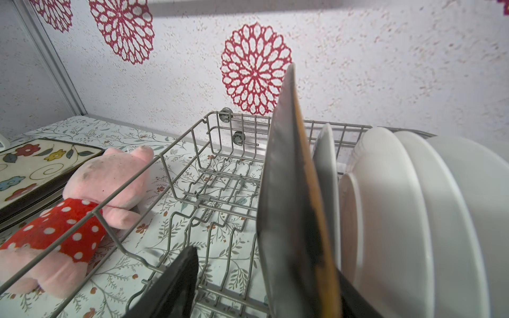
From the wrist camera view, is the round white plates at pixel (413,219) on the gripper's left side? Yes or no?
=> no
